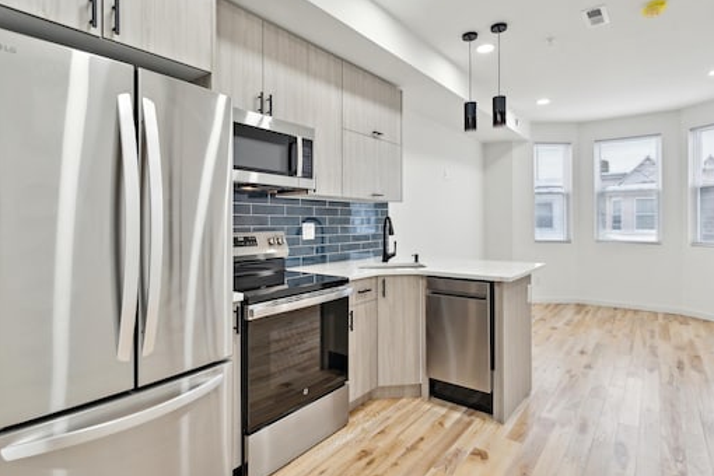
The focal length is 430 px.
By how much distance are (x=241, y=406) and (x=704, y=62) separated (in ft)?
15.7

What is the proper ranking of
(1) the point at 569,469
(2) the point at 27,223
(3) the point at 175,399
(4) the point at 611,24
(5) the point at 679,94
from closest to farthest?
(2) the point at 27,223
(3) the point at 175,399
(1) the point at 569,469
(4) the point at 611,24
(5) the point at 679,94

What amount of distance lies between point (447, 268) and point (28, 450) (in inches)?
95.9

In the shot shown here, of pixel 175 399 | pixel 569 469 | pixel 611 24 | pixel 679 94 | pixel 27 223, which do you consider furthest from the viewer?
pixel 679 94

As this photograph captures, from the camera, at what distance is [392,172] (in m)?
3.50

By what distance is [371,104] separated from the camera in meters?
3.27

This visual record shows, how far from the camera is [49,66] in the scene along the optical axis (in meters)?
1.17

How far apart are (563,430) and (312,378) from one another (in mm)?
1531

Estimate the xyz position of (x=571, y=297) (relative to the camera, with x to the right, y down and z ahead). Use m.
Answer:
(3.17, 0.87, 6.39)

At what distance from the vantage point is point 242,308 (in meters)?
2.00

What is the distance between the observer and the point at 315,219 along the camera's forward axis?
10.5 feet

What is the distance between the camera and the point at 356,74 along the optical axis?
122 inches

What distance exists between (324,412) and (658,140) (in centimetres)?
583

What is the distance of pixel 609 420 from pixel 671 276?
3.99m

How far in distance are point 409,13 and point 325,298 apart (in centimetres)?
204

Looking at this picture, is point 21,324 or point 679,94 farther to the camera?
point 679,94

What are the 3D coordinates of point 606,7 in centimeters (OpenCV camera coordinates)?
(169, -156, 284)

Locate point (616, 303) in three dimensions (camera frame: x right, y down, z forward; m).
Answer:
(3.66, 0.91, 6.12)

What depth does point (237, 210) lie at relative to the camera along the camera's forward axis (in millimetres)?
2565

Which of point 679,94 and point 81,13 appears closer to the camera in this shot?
point 81,13

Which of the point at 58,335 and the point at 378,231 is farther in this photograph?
the point at 378,231

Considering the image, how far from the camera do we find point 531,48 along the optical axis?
11.5ft

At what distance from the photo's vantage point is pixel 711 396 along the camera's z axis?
309cm
